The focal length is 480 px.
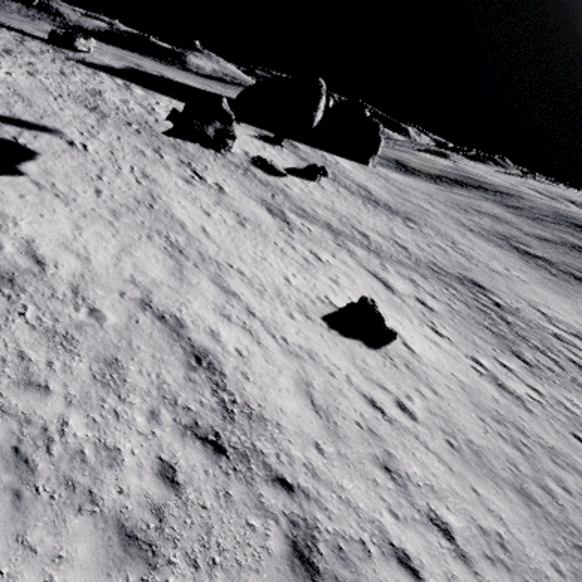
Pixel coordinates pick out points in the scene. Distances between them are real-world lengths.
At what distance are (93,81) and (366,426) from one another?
2635 cm

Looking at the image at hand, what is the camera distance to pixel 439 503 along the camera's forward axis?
10127 millimetres

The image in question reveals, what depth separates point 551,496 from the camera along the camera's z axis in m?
12.2

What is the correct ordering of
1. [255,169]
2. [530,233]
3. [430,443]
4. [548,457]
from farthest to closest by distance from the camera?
[530,233], [255,169], [548,457], [430,443]

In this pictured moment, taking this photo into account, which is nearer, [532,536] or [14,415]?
[14,415]

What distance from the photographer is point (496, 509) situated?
10785 millimetres

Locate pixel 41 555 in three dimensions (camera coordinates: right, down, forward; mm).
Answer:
(-2770, 2910, 6189)

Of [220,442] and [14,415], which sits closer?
[14,415]

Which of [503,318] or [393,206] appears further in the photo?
[393,206]

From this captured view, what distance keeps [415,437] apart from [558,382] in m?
11.3

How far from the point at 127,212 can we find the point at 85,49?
88.2ft

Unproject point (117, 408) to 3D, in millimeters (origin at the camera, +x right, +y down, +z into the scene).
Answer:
(-2778, 1823, 8459)

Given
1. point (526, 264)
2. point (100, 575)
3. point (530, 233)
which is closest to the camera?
point (100, 575)

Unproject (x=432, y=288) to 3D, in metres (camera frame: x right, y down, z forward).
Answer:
(7.34, -0.21, 24.27)

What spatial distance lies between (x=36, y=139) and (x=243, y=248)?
803 cm

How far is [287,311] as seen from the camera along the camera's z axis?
1453 cm

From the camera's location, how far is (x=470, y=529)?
9893mm

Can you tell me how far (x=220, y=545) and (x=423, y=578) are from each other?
3514 mm

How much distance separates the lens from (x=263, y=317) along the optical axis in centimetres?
1351

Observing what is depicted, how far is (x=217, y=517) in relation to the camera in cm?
764

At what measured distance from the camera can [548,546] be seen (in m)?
10.5

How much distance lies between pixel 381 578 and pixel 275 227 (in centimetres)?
1507

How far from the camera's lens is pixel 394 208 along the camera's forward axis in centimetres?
4219
